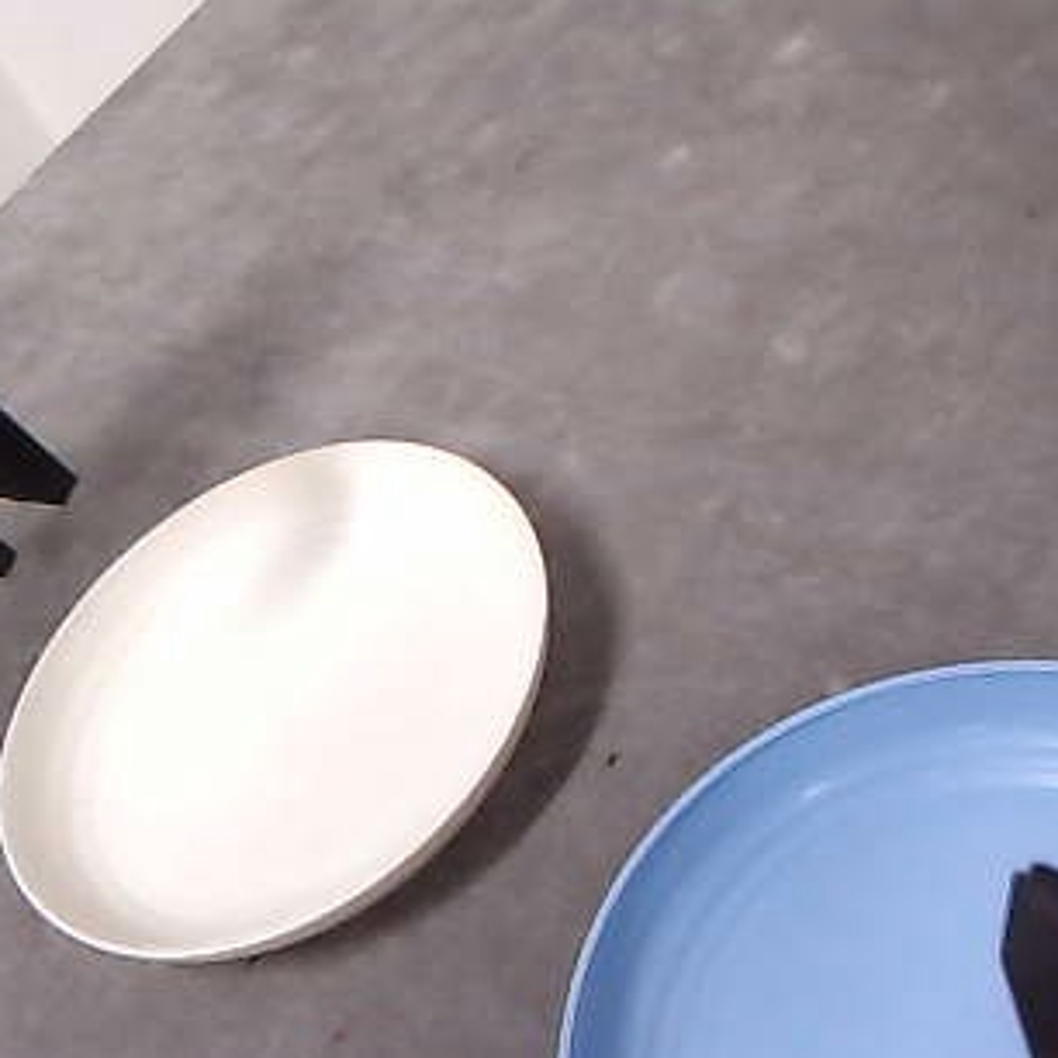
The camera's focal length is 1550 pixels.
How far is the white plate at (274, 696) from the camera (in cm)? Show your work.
True span ≈ 19.5 cm
Opposite edges: (56, 926), (499, 484)
Span in pixels = √((499 − 56)² + (926 − 484)²) = 626 px
Distance from the camera = focal length × true span ÷ span in pixels = 1550 × 19.5 ÷ 626 = 48.3 cm
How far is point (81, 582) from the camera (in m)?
0.623
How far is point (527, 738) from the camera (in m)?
0.473
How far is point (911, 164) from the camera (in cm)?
57.0
